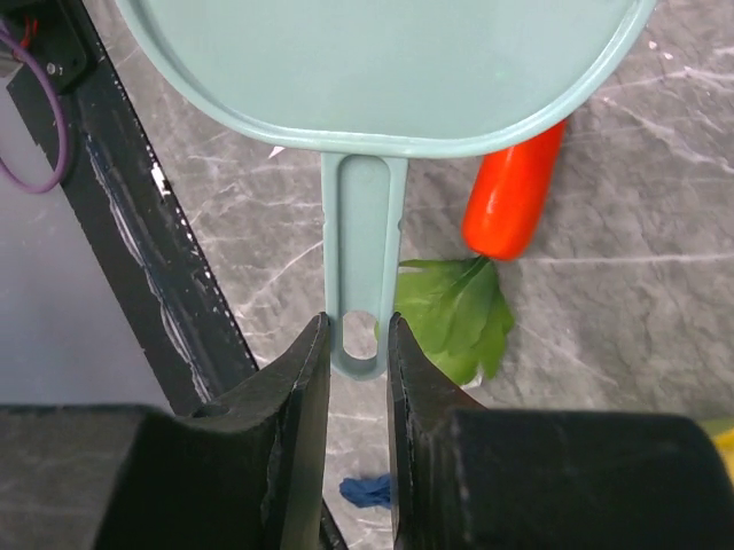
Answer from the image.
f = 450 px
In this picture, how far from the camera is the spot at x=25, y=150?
45.0 cm
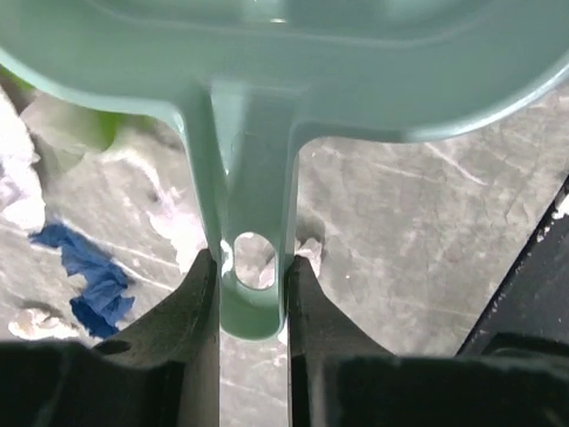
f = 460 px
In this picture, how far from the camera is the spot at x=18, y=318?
36.4 cm
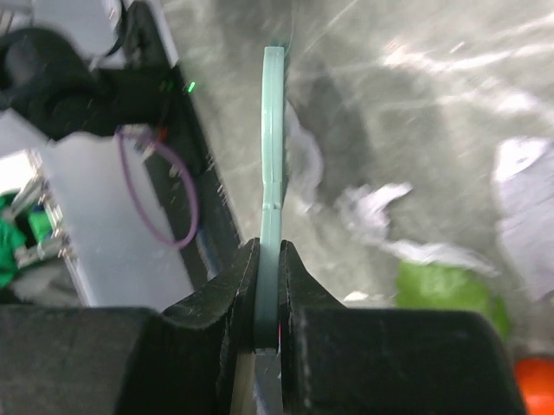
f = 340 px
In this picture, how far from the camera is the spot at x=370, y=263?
27.6 cm
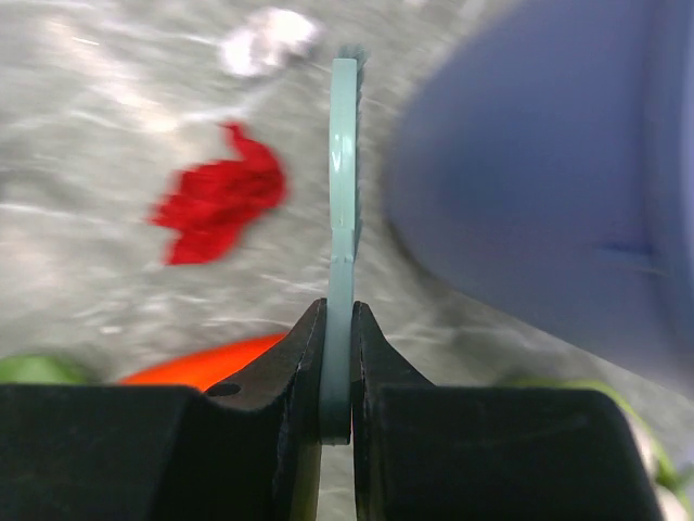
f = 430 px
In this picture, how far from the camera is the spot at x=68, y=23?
28.4 cm
